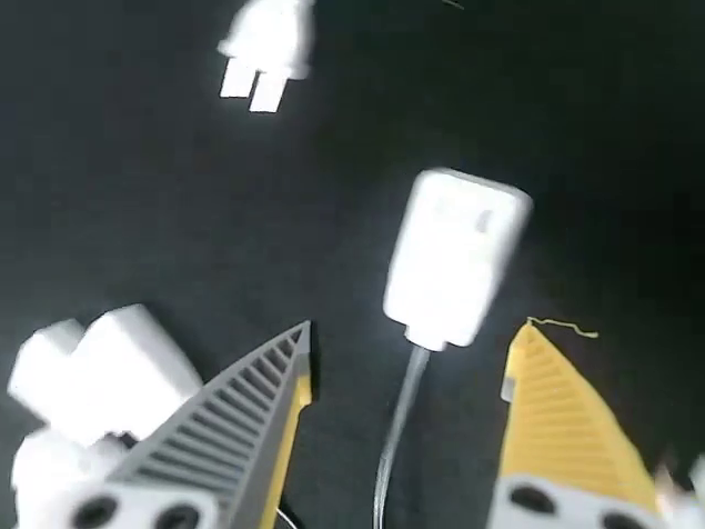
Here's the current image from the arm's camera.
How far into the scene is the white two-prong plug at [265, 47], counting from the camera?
7.1 in
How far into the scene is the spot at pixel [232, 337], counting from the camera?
8.1 in
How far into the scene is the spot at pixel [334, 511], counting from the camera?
8.1 in
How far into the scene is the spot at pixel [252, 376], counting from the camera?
4.2 in
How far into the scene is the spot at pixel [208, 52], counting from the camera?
7.4 in
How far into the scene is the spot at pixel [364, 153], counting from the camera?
6.8 in
